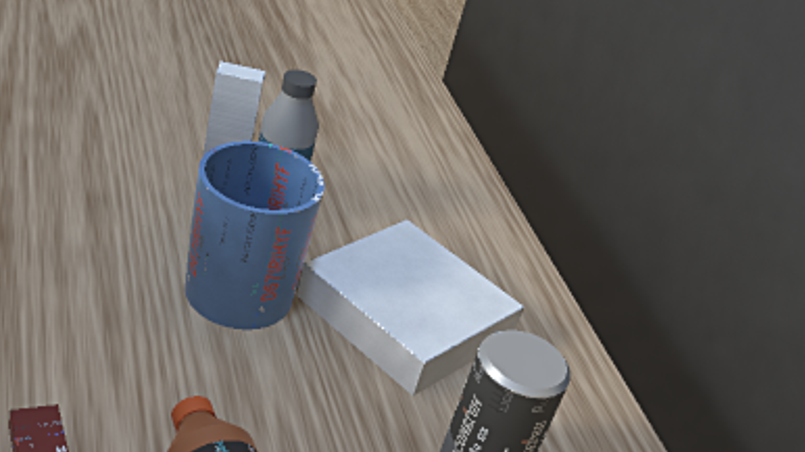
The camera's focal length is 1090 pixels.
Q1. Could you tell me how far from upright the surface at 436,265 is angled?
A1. 90°

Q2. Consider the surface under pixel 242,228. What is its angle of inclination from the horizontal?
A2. 89°

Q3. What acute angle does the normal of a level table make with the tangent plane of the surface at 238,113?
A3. 0°

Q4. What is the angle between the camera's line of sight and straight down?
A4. 56°

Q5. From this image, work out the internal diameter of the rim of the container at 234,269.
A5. 3.7 inches

